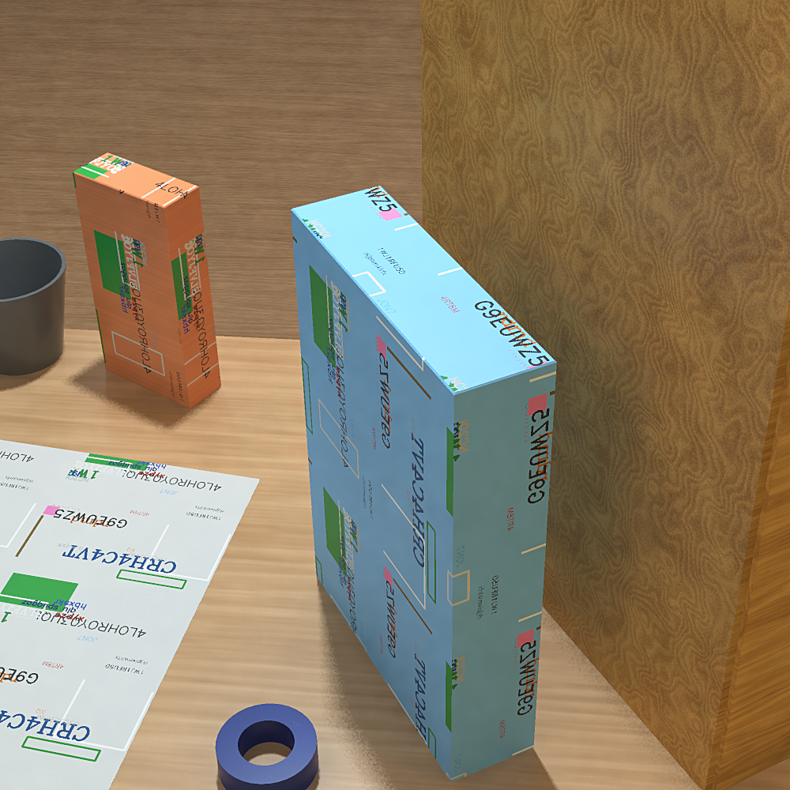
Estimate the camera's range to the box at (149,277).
Around 105.4 centimeters
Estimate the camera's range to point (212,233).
Around 258.3 centimeters
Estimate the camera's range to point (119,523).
Around 101.0 centimeters
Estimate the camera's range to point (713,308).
Around 67.5 centimeters
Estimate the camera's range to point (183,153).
Around 281.6 centimeters
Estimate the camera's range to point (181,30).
Around 326.9 centimeters
